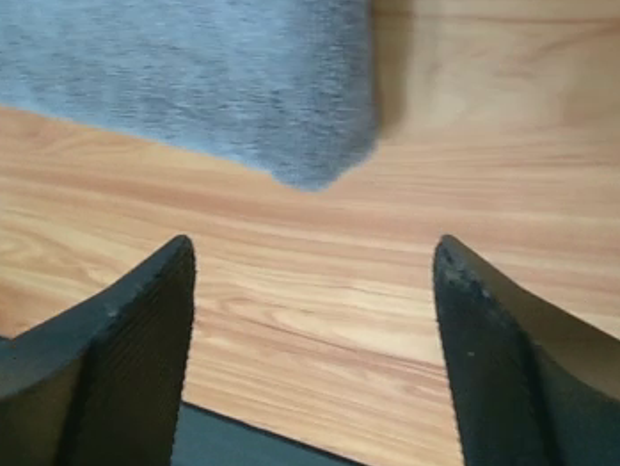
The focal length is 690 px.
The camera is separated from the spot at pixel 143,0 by 18.8 cm.
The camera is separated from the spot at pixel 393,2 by 17.0 cm.
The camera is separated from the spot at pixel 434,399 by 25.1 cm.
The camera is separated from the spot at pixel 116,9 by 19.5 cm.
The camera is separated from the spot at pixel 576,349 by 8.6 cm.
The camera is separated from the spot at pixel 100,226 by 30.9 cm.
